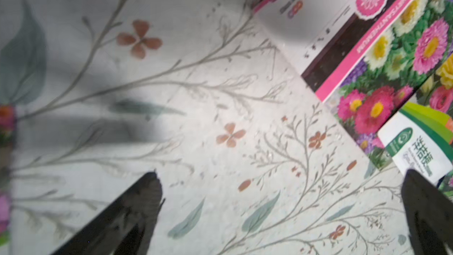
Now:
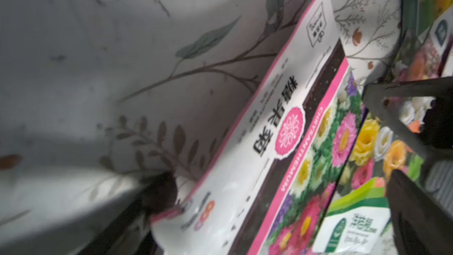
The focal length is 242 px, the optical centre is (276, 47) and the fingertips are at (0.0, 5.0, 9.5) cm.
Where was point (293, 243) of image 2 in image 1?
[363, 116]
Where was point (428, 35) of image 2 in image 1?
out of view
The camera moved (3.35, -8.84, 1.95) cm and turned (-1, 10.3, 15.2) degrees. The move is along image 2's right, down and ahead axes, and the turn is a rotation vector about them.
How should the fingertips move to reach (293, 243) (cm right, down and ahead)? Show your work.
Match in image 1: (363, 116)
Lens distortion: small
With the camera's turn undone = (363, 116) rotated by (1, -10.3, -15.2) degrees = (330, 90)
Disparity in y = 90 − 243 = -153 px
Pixels from centre = 90 − 47 = 43 px
Depth = (focal length × move down − pixels from centre × move ahead) ÷ disparity = (242 × (-8.84) − 43 × 1.95) ÷ (-153) = (-2139.28 − 83.85) ÷ (-153) = -2223.13 ÷ (-153) = 14.5 cm
Right of the camera ≈ 1.0 cm
Down from the camera ≈ 11.0 cm
From the fingertips = (right, down, depth) − fingertips = (1.0, 11.0, 14.5) − (0.0, 5.0, 9.5) = (1.0, 6.0, 5.0) cm
Between the fingers? no
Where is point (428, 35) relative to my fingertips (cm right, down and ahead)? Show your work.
Match in image 1: out of view, so can't triangulate
Estimated depth ≈ 23.6 cm
Right of the camera = (x − centre x) × depth ÷ focal length = (428 − 276) × 23.6 ÷ 242 = 14.8 cm
Down from the camera = (y − centre y) × depth ÷ focal length = (35 − 47) × 23.6 ÷ 242 = -1.2 cm
From the fingertips = (right, down, depth) − fingertips = (14.8, -1.2, 23.6) − (0.0, 5.0, 9.5) = (14.8, -6.2, 14.1) cm
Between the fingers? no
